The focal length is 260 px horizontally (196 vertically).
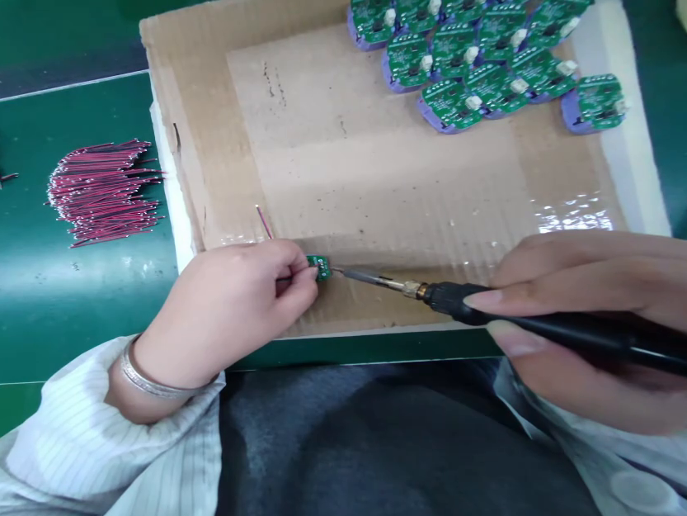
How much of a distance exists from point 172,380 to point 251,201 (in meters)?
0.165

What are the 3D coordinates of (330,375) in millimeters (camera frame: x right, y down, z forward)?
(-12, 118, 207)

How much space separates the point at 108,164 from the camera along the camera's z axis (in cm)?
16.1

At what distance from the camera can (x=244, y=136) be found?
18.8 cm

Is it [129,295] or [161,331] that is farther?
[129,295]

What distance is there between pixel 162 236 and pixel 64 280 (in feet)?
0.364

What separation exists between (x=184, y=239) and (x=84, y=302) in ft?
0.411

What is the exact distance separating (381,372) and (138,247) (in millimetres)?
255

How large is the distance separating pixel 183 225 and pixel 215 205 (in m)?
0.036

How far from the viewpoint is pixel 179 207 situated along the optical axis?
0.185 meters

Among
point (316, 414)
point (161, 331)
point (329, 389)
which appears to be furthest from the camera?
point (329, 389)

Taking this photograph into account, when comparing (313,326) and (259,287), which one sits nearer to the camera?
(259,287)

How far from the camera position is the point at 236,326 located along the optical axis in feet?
0.399

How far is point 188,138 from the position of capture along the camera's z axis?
178mm

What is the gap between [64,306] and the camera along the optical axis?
0.580 feet

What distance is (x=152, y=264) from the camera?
0.189 m

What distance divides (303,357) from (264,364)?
3.5 centimetres

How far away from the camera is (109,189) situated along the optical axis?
16.4 centimetres

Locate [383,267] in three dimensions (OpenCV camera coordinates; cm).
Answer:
(2.8, 1.0, 21.7)

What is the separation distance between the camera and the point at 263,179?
19.5 centimetres

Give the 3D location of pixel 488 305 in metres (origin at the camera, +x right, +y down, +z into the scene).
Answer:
(0.053, 0.024, 0.123)

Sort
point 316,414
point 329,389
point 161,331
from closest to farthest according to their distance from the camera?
point 161,331 < point 316,414 < point 329,389
